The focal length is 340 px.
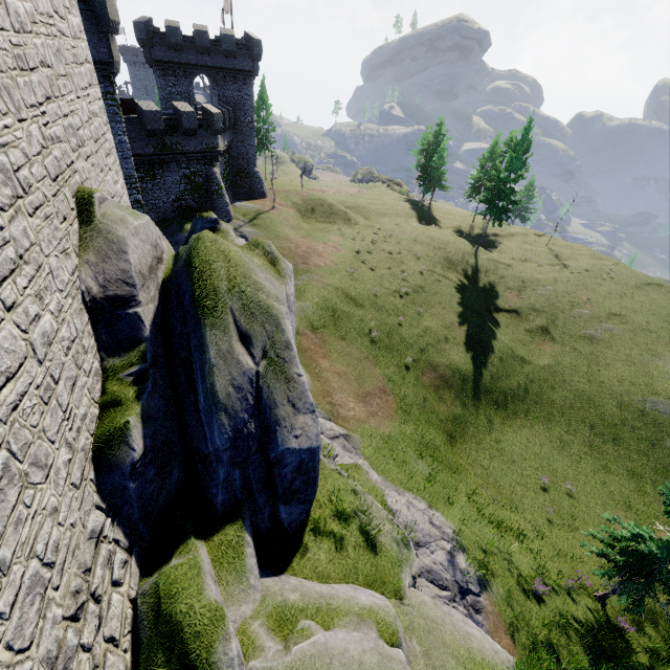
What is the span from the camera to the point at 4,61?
4.64 m

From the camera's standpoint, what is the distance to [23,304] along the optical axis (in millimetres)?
4320

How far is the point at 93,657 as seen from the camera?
4512 mm

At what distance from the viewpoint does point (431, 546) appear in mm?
13562

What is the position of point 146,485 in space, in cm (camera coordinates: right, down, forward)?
(-358, 285, 635)

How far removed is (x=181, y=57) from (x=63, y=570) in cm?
4424

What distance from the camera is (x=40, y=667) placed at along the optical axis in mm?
3719

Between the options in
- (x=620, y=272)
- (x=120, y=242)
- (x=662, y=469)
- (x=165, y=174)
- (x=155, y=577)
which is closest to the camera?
(x=155, y=577)

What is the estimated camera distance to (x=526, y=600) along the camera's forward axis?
13297 mm

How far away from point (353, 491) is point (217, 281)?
818 cm

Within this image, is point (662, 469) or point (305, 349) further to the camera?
point (662, 469)

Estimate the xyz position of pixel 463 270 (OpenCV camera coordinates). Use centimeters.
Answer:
(1540, -773, 4022)

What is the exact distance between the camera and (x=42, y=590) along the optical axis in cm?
393

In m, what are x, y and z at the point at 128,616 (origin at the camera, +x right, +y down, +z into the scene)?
(-3.29, 4.47, 5.32)

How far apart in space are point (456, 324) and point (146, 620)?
102 feet

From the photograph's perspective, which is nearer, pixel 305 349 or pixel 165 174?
pixel 305 349

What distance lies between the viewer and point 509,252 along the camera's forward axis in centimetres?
4788

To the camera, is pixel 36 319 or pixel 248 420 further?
pixel 248 420

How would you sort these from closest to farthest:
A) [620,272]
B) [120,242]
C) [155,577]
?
[155,577] → [120,242] → [620,272]

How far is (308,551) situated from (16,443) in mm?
7255

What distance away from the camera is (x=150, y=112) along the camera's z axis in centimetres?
2619

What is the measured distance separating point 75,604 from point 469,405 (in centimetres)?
2580

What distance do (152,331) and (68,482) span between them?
137 inches
